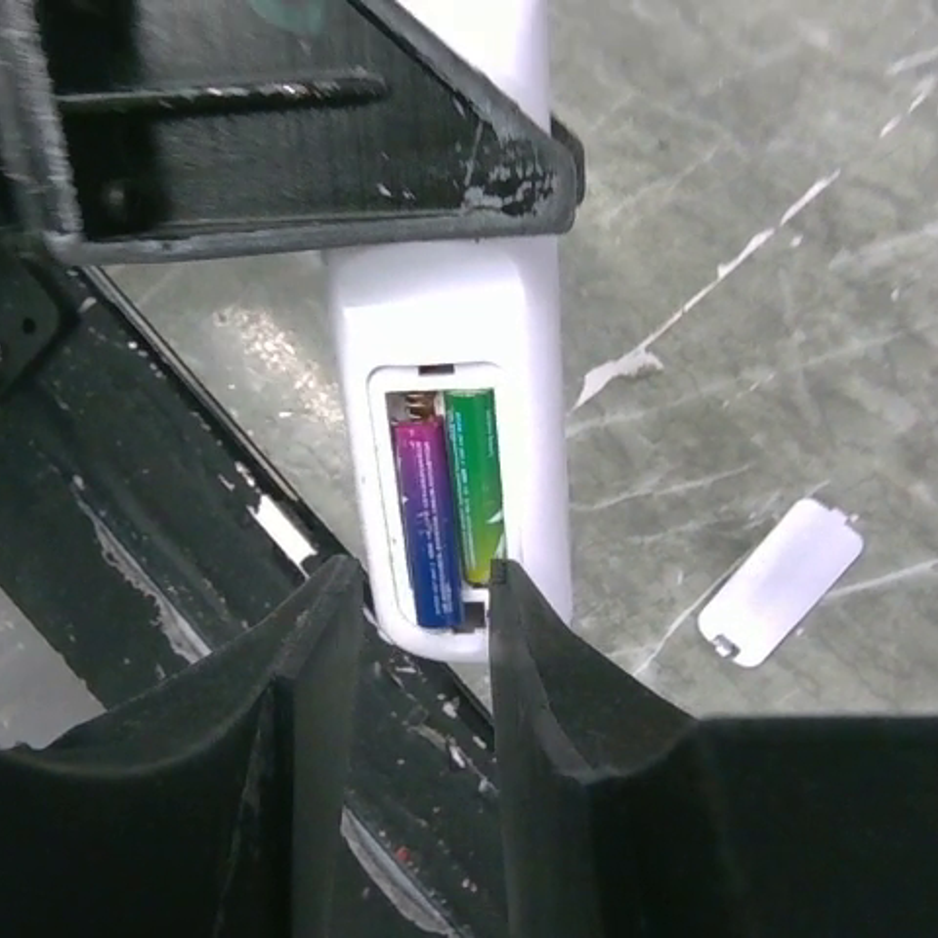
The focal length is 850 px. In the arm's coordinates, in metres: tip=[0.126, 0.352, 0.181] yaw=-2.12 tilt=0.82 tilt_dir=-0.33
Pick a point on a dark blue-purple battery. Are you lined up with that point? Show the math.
Dark blue-purple battery: pixel (417, 434)
Spot straight below the gripper: (451, 548)
Offset right in the picture ≈ -0.005 m
Offset up in the picture ≈ 0.024 m
Picture right, in the arm's axes = (cos(yaw), sin(yaw)) = (cos(-2.12), sin(-2.12)) = (-0.522, -0.853)
Picture up, in the arm's axes = (-sin(yaw), cos(yaw)) = (0.853, -0.522)
Move = offset right · picture right + offset up · picture up = -0.005 · (-0.522, -0.853) + 0.024 · (0.853, -0.522) = (0.023, -0.008) m
New position = tip + move = (0.126, 0.352) + (0.023, -0.008) = (0.149, 0.344) m
Distance to move = √(0.023² + (-0.008)²) = 0.024 m
Lined up (within 0.02 m)? 0.024 ≥ 0.02, so no
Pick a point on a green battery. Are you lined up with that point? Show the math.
Green battery: pixel (469, 405)
Spot straight below the gripper: (451, 548)
Offset right in the picture ≈ 0.006 m
Offset up in the picture ≈ 0.029 m
Picture right, in the arm's axes = (cos(yaw), sin(yaw)) = (cos(-2.12), sin(-2.12)) = (-0.522, -0.853)
Picture up, in the arm's axes = (-sin(yaw), cos(yaw)) = (0.853, -0.522)
Move = offset right · picture right + offset up · picture up = 0.006 · (-0.522, -0.853) + 0.029 · (0.853, -0.522) = (0.022, -0.020) m
New position = tip + move = (0.126, 0.352) + (0.022, -0.020) = (0.148, 0.332) m
Distance to move = √(0.022² + (-0.020)²) = 0.030 m
Lined up (within 0.02 m)? 0.030 ≥ 0.02, so no
